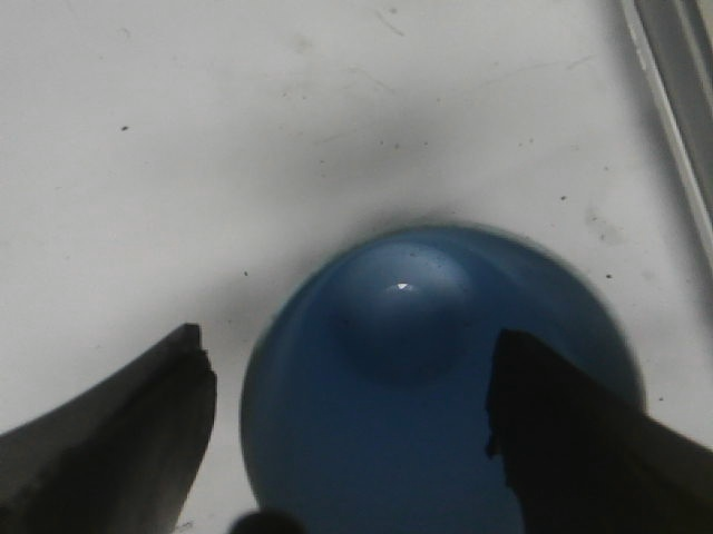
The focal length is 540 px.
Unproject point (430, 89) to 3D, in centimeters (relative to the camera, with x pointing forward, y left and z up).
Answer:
(17.9, -2.4, 5.0)

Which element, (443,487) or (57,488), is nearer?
(57,488)

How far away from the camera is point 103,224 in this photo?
0.596 feet

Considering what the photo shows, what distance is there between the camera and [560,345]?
17.6cm

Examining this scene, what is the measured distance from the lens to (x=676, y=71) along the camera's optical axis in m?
0.152

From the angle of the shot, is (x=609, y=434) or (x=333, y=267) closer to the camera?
(x=609, y=434)

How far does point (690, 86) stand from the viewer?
0.489 feet

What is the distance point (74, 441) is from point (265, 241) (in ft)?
0.372

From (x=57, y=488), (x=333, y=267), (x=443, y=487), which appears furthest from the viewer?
(x=333, y=267)

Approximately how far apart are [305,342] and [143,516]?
91mm

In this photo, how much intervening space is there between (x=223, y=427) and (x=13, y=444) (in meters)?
0.119

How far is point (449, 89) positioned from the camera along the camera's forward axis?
179 millimetres

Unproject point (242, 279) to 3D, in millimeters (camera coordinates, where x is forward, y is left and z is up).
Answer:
(183, 39, -13)

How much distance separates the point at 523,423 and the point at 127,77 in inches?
6.19

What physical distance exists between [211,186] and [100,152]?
37 mm

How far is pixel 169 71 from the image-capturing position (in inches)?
7.04

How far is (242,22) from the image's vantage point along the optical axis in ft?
0.584

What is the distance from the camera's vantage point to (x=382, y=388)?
0.175 m

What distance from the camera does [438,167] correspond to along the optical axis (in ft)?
0.592

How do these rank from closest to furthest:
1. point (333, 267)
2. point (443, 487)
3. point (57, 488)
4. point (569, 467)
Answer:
1. point (57, 488)
2. point (569, 467)
3. point (443, 487)
4. point (333, 267)

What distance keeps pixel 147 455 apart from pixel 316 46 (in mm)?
135

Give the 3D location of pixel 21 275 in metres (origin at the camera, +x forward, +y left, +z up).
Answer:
(0.183, 0.111, -0.011)
